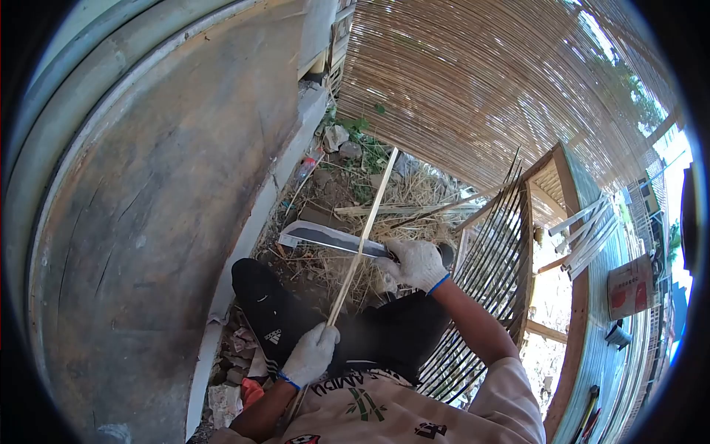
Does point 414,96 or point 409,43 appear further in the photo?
point 414,96

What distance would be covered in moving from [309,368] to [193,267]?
0.39m

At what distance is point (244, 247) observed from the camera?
0.80 metres

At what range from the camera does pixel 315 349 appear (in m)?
0.34

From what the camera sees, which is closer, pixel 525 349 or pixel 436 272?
pixel 436 272

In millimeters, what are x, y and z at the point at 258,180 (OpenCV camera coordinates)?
(-333, -135, 754)

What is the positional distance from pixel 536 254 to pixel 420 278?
1439mm

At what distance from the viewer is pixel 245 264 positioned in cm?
56.6

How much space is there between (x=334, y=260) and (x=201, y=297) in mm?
598

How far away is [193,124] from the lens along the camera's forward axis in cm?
32.9

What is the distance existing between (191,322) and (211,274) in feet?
0.54

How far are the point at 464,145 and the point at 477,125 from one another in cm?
16.9

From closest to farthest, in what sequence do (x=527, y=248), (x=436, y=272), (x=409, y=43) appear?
(x=436, y=272), (x=527, y=248), (x=409, y=43)

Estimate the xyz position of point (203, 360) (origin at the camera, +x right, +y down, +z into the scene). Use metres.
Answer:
(-0.516, 0.492, 0.552)

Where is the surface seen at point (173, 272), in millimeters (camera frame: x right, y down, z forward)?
(-397, 119, 382)

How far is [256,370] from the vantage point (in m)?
0.69

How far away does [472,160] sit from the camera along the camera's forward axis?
1156 millimetres

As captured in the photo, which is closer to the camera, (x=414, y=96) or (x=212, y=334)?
(x=212, y=334)

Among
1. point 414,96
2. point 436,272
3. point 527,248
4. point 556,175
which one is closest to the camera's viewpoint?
point 436,272

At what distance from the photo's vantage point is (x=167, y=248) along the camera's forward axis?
0.35 metres

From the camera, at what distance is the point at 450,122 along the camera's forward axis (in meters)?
1.01

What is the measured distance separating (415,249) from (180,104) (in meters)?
0.52

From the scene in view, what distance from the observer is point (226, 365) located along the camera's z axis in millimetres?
705
